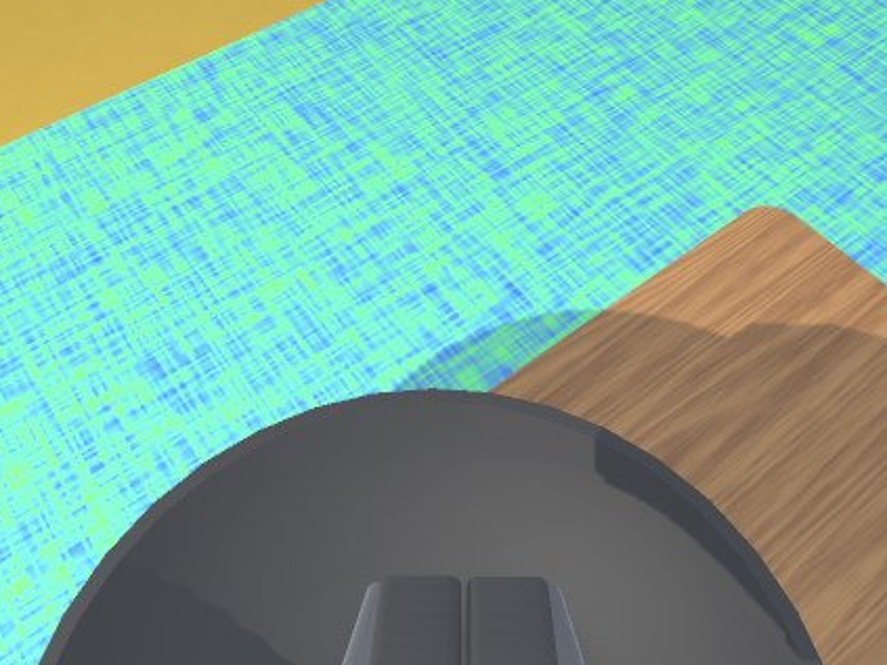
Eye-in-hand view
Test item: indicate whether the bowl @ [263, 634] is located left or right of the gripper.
left
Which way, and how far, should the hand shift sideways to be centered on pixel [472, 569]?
0.2 centimeters right
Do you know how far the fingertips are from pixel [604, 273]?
approximately 13.8 centimeters
